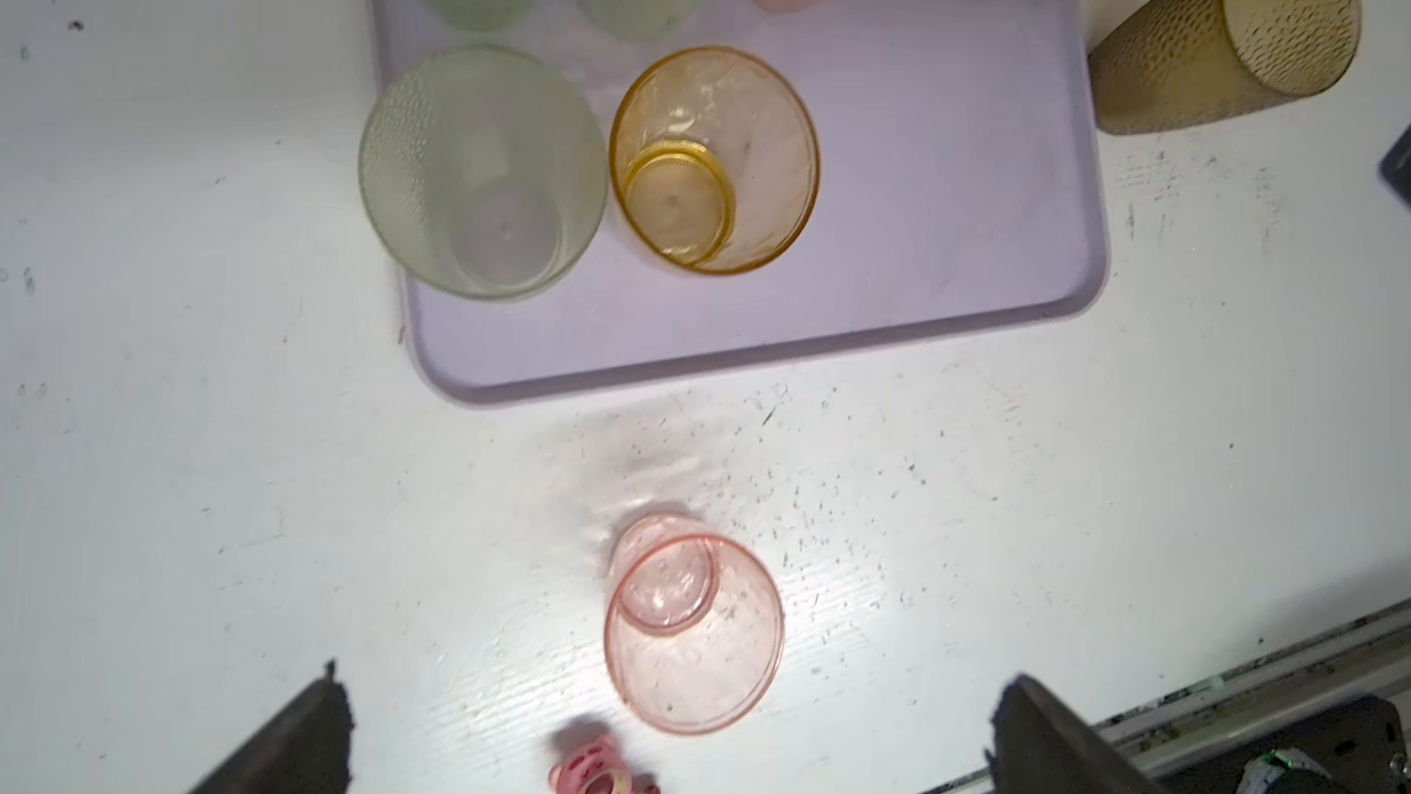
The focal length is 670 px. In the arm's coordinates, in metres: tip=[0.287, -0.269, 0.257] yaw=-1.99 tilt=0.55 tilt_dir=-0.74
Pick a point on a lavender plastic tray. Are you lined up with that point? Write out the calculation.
Lavender plastic tray: pixel (953, 237)
Spot straight below the gripper: (568, 464)
Gap right in the image ≈ 0.212 m
Gap up in the image ≈ 0.112 m
Image right, in the arm's axes = (cos(yaw), sin(yaw)) = (cos(-1.99), sin(-1.99)) = (-0.407, -0.913)
Image up, in the arm's axes = (-sin(yaw), cos(yaw)) = (0.913, -0.407)
Move = gap right × image right + gap up × image up = 0.212 × (-0.407, -0.913) + 0.112 × (0.913, -0.407) = (0.016, -0.239) m
Target = tip + move = (0.287, -0.269) + (0.016, -0.239) = (0.303, -0.508) m
Distance to move = √(0.016² + (-0.239)²) = 0.240 m
Lined up (within 0.02 m)? 0.240 ≥ 0.02, so no
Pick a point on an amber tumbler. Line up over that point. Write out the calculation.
Amber tumbler: pixel (1244, 38)
Spot straight below the gripper: (568, 464)
Gap right in the image ≈ 0.294 m
Gap up in the image ≈ 0.180 m
Image right, in the arm's axes = (cos(yaw), sin(yaw)) = (cos(-1.99), sin(-1.99)) = (-0.407, -0.913)
Image up, in the arm's axes = (-sin(yaw), cos(yaw)) = (0.913, -0.407)
Move = gap right × image right + gap up × image up = 0.294 × (-0.407, -0.913) + 0.180 × (0.913, -0.407) = (0.045, -0.342) m
Target = tip + move = (0.287, -0.269) + (0.045, -0.342) = (0.332, -0.611) m
Distance to move = √(0.045² + (-0.342)²) = 0.345 m
Lined up to begin with (within 0.02 m)? 0.345 ≥ 0.02, so no
